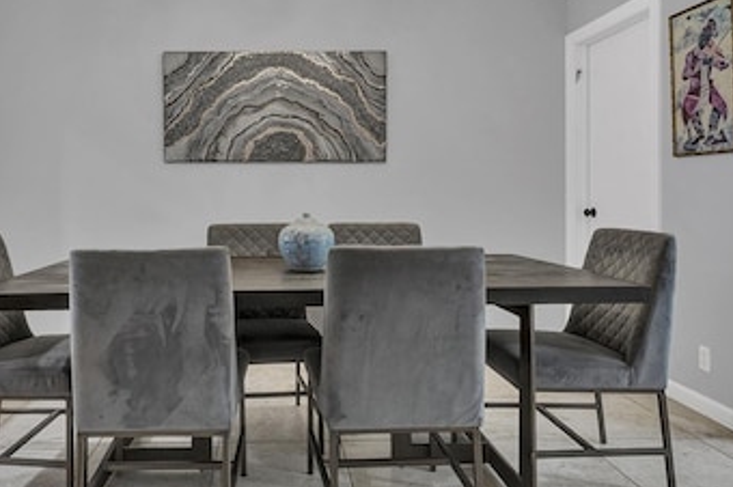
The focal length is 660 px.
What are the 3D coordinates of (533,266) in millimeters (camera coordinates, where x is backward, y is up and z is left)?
(-2790, -80, -649)

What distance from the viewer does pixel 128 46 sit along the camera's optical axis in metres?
4.07

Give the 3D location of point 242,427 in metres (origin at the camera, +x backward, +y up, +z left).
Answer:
(-2.44, -0.67, 0.47)

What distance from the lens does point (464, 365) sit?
202 cm

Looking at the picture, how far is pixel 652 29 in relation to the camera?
3.67 metres

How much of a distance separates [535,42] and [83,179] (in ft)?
10.3

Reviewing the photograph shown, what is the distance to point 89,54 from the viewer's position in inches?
159

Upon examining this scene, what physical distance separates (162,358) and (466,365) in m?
0.88

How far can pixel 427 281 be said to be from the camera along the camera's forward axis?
1.93 meters

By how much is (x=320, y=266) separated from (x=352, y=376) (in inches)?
23.2

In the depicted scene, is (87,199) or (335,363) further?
(87,199)

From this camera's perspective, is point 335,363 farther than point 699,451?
No

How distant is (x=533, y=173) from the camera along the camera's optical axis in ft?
15.0

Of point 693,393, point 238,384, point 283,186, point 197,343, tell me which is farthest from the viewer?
point 283,186

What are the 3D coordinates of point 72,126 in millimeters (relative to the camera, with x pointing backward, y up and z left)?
(-4066, 773, 1944)

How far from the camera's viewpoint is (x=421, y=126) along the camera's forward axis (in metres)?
4.43

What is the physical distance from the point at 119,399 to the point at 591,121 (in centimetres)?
360

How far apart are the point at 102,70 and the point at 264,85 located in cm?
108

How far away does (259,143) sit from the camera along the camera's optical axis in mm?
4224

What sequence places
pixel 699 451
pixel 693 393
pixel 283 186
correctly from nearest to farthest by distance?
pixel 699 451, pixel 693 393, pixel 283 186

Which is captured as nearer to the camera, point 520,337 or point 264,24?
point 520,337

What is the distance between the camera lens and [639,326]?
246 cm

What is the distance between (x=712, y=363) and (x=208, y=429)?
2545 millimetres
